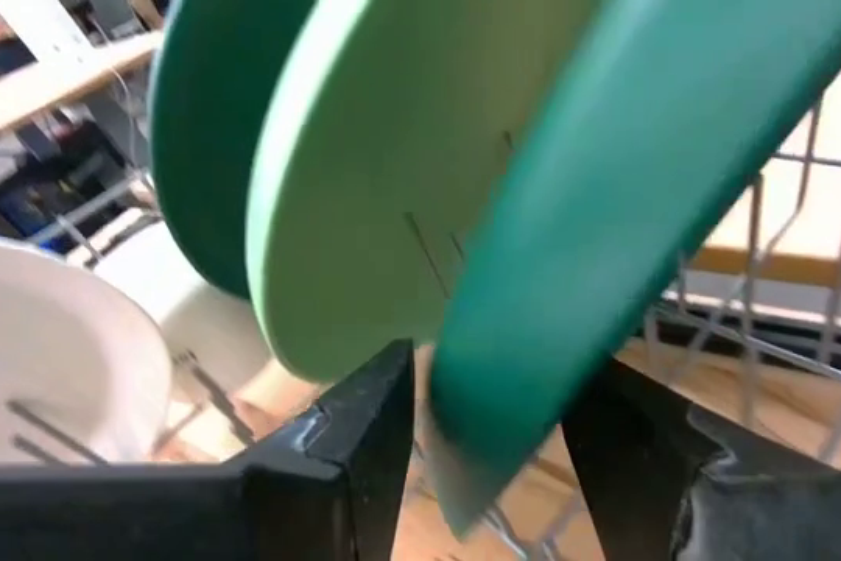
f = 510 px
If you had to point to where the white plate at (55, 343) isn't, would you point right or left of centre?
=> right
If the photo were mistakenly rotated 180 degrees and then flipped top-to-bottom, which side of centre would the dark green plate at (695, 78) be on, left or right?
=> left
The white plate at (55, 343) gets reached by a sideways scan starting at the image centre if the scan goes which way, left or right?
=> left
